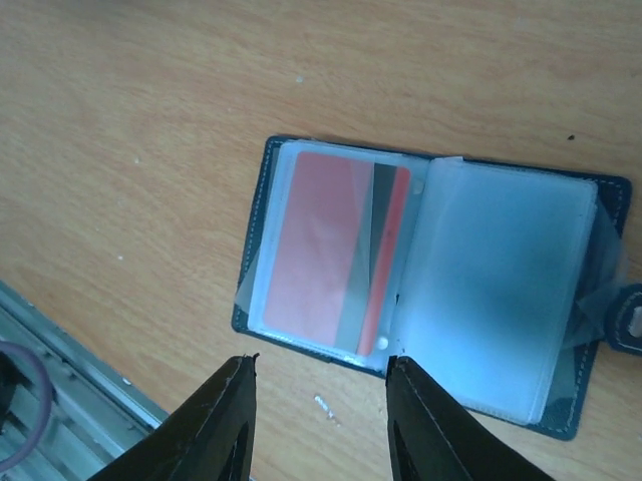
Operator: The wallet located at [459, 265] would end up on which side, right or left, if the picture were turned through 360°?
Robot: right
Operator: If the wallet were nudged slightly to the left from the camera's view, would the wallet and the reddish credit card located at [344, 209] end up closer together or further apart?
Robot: closer together
